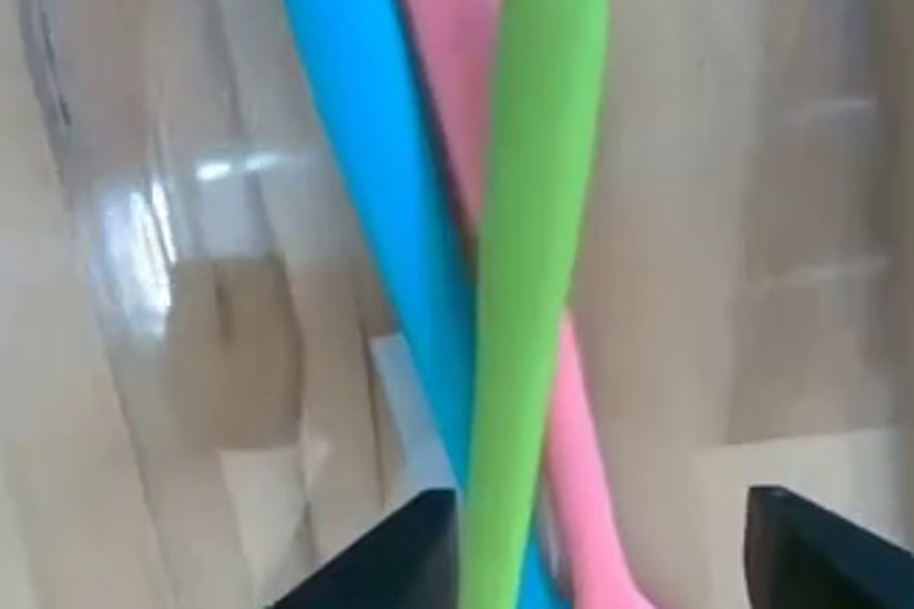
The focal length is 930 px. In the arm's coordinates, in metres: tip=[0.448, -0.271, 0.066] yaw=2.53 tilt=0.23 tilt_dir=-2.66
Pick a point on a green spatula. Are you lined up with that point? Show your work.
Green spatula: at (513, 414)
Where the gripper would land: (554, 429)
Offset right in the picture: about -0.008 m
Offset up in the picture: about 0.003 m
Picture right, in the arm's axes = (cos(yaw), sin(yaw)) = (cos(2.53), sin(2.53)) = (-0.819, 0.574)
Picture up, in the arm's axes = (-sin(yaw), cos(yaw)) = (-0.574, -0.819)
Move = offset right * picture right + offset up * picture up = -0.008 * (-0.819, 0.574) + 0.003 * (-0.574, -0.819) = (0.005, -0.007) m
Goal = tip + move = (0.448, -0.271) + (0.005, -0.007) = (0.453, -0.278) m
Distance to move = sqrt(0.005^2 + (-0.007)^2) = 0.009 m
Lined up (within 0.02 m)? 0.009 < 0.02, so yes
